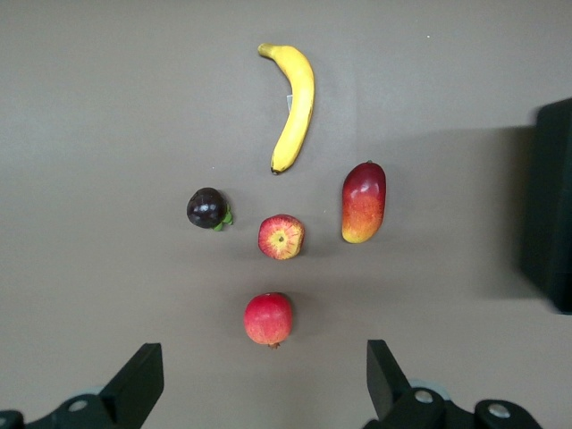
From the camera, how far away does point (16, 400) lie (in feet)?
2.126

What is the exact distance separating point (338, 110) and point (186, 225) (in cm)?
30.5

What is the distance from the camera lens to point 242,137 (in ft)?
1.779

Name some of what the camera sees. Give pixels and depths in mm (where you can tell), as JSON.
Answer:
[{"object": "banana", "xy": [295, 105], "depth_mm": 497}, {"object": "apple", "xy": [280, 237], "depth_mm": 501}, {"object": "box", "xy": [549, 206]}]

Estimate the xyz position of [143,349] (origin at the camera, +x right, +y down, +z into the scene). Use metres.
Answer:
(-0.059, 0.054, 0.140)

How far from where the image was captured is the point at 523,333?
556 mm

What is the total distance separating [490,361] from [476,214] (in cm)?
25.0

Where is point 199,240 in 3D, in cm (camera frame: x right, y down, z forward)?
(-14.7, 3.7, 57.4)

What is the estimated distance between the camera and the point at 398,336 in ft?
1.882

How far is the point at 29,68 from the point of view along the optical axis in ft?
1.801

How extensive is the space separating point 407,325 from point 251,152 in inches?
14.97

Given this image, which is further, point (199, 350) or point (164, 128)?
point (199, 350)

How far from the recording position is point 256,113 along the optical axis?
535mm

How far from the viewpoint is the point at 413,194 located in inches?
21.10

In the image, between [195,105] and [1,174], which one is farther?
[1,174]

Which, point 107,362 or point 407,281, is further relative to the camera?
point 107,362

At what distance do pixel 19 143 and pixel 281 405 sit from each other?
63.1cm

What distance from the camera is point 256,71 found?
0.526 metres
